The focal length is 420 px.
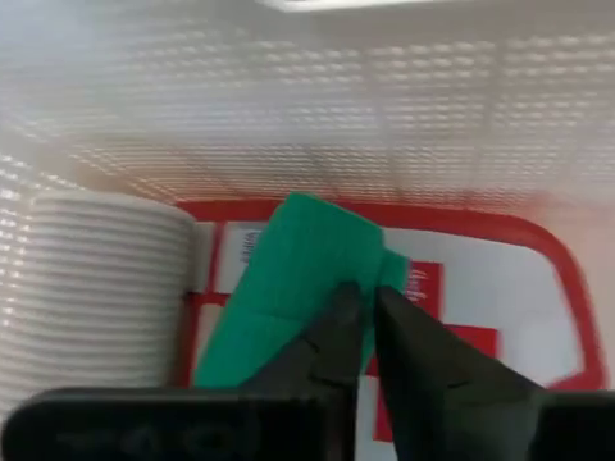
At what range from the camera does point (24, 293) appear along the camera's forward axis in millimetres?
120

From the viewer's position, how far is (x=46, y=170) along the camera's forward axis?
0.14 meters

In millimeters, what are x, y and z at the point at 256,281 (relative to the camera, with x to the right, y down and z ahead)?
(-12, 12, 98)

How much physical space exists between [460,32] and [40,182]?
0.13 metres

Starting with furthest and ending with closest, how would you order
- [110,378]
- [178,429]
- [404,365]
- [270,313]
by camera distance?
[110,378]
[270,313]
[404,365]
[178,429]

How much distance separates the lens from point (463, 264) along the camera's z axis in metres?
0.12

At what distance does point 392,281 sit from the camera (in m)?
0.11

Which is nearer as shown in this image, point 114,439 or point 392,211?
point 114,439

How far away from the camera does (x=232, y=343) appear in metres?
0.10

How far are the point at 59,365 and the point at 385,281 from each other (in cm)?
9.1

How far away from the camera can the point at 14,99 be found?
11.6 centimetres

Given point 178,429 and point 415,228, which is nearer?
point 178,429

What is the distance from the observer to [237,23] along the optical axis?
8.2 centimetres

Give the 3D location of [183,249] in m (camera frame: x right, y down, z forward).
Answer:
(-0.042, 0.006, 0.144)

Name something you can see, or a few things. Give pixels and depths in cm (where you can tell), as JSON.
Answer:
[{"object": "white ribbed roll", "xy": [100, 314]}, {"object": "green roll", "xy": [286, 288], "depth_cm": 9.7}]

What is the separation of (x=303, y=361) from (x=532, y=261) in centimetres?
8.8

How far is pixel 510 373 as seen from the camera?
0.06 meters

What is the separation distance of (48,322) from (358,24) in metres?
0.11
